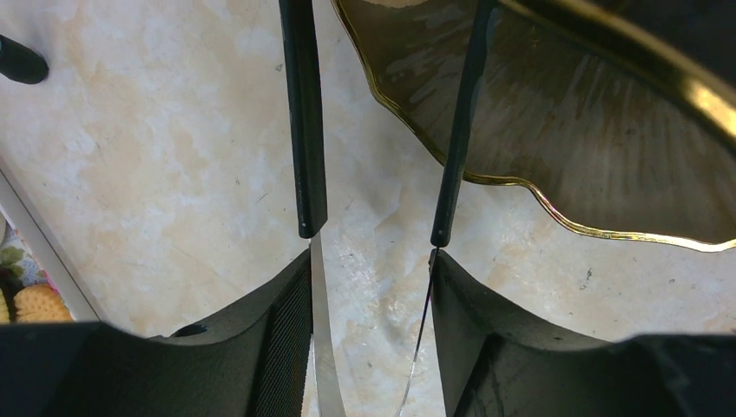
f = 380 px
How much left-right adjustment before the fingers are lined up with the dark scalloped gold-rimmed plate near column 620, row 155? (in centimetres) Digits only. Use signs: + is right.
+9.1
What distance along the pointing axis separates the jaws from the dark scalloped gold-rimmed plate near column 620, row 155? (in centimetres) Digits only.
2.2
